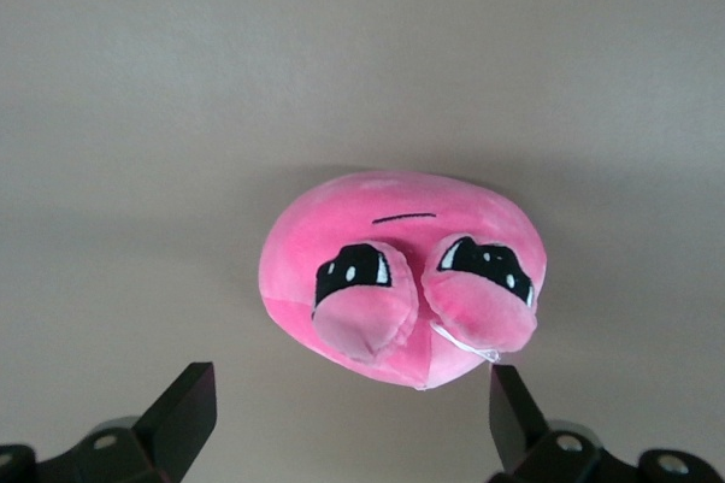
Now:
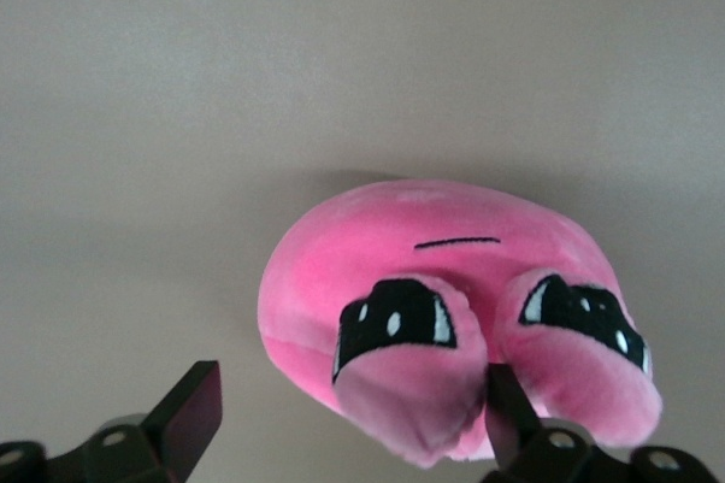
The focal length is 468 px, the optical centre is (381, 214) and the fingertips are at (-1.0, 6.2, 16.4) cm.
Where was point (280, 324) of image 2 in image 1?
[275, 287]
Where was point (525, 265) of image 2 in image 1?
[449, 231]
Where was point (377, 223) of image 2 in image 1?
[345, 206]
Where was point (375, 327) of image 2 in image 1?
[338, 276]
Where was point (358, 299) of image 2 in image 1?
[328, 260]
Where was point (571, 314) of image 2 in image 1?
[474, 263]
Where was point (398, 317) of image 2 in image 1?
[353, 269]
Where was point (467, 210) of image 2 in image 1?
[413, 193]
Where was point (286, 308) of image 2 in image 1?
[279, 274]
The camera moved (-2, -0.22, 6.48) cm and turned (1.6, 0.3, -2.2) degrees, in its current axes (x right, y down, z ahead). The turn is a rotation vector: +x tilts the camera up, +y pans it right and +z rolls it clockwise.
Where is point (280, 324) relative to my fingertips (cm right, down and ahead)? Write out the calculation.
Match in image 1: (275, 287)
Lens distortion: small
Corrected for the turn = (275, 287) rotated by (-1.6, -0.3, 2.2) degrees = (269, 296)
Shift in y = 296 − 324 = -28 px
Pixels from centre = 296 − 214 = 82 px
Depth = (focal length × move down − pixels from centre × move ahead) / shift = (468 × (-0.22) − 82 × 6.48) / (-28) = (-102.96 − 531.36) / (-28) = -634.32 / (-28) = 22.7 cm
Right of the camera = (x − centre x) × depth / focal length = (280 − 381) × 22.7 / 468 = -4.9 cm
Down from the camera = (y − centre y) × depth / focal length = (324 − 214) × 22.7 / 468 = 5.3 cm
Offset = (right, down, depth) − fingertips = (-4.9, 5.3, 22.7) − (-1.0, 6.2, 16.4) = (-3.9, -0.9, 6.3) cm
Between the fingers? no
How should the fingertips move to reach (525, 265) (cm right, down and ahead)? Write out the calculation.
Match in image 1: (449, 231)
Lens distortion: small
Corrected for the turn = (449, 231) rotated by (-1.6, -0.3, 2.2) degrees = (446, 247)
Shift in x = 446 − 525 = -79 px
Pixels from centre = 446 − 381 = 65 px
Depth = (focal length × move right − pixels from centre × move ahead) / shift = (468 × (-2) − 65 × 6.48) / (-79) = (-936 − 421.2) / (-79) = -1357.2 / (-79) = 17.2 cm
Right of the camera = (x − centre x) × depth / focal length = (525 − 381) × 17.2 / 468 = 5.3 cm
Down from the camera = (y − centre y) × depth / focal length = (265 − 214) × 17.2 / 468 = 1.9 cm
Offset = (right, down, depth) − fingertips = (5.3, 1.9, 17.2) − (-1.0, 6.2, 16.4) = (6.3, -4.3, 0.8) cm
Between the fingers? no
